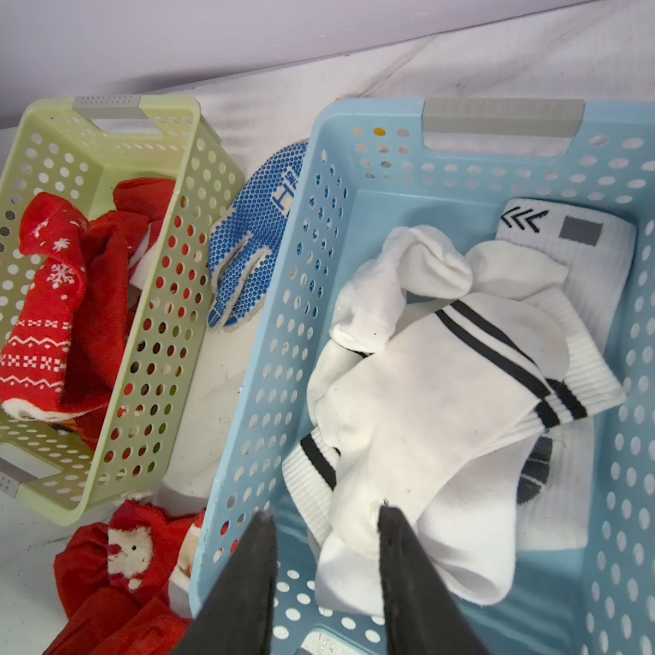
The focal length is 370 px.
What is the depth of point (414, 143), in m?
0.233
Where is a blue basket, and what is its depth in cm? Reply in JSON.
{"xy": [608, 596], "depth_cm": 18.3}
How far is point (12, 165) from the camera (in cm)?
33.8
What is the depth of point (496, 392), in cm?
18.4
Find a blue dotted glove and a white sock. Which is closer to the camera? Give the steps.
Blue dotted glove: pixel (248, 233), depth: about 32.4 cm
White sock: pixel (418, 265), depth: about 23.9 cm
Compare the depths: 23.9 < 32.4
Closer: white sock
